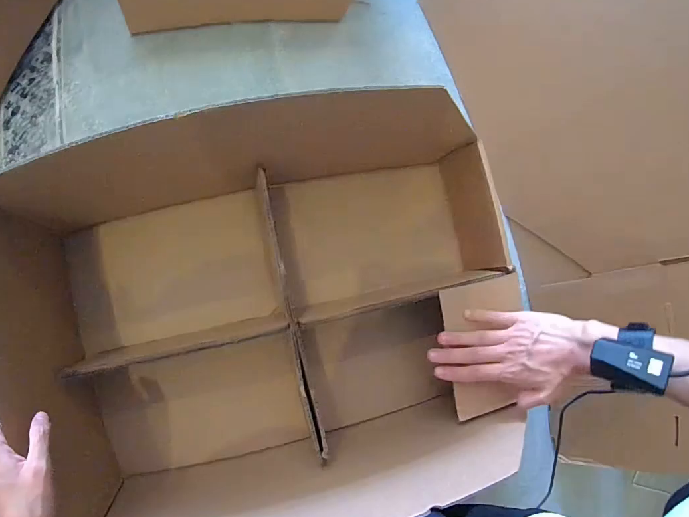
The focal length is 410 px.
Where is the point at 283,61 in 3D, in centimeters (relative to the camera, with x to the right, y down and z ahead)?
(-8.2, -27.1, 50.8)

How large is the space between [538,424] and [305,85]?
0.616m

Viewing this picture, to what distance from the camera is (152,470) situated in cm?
39.4

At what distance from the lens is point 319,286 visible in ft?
1.531

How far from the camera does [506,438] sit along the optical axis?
0.351m

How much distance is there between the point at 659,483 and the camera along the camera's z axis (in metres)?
0.636

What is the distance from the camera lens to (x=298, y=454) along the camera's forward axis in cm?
40.3

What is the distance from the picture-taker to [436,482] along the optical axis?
0.307 m

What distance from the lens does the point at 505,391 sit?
1.262 feet

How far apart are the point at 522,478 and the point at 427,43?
0.711 meters

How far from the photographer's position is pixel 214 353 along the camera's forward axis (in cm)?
43.4

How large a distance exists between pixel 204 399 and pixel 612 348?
0.413 m

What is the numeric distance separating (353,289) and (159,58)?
40.3 cm

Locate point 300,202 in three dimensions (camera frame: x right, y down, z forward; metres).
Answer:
(-0.051, -0.066, 0.474)

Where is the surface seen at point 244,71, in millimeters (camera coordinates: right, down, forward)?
(-131, -249, 489)

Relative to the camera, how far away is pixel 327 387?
46.0cm
